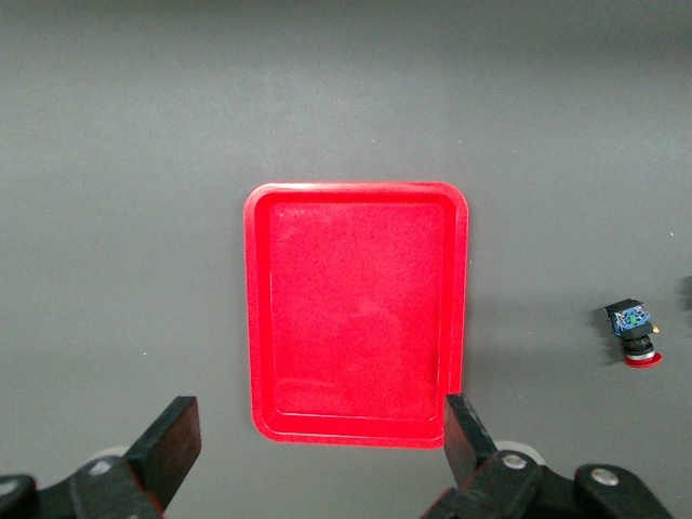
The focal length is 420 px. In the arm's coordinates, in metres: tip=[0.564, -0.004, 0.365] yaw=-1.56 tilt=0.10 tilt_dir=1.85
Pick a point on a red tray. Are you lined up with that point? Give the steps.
Red tray: pixel (357, 264)
Going straight down, the gripper lands at: (369, 280)
Gap right in the image: about -0.015 m
Gap up in the image: about 0.020 m
Image right, in the arm's axes = (cos(yaw), sin(yaw)) = (cos(-1.56), sin(-1.56)) = (0.011, -1.000)
Image up, in the arm's axes = (-sin(yaw), cos(yaw)) = (1.000, 0.011)
Move = gap right * image right + gap up * image up = -0.015 * (0.011, -1.000) + 0.020 * (1.000, 0.011) = (0.020, 0.015) m
New position = tip + move = (0.564, -0.004) + (0.020, 0.015) = (0.584, 0.011) m
Distance to move = sqrt(0.020^2 + 0.015^2) = 0.025 m
Lined up (within 0.02 m)? 0.025 >= 0.02, so no
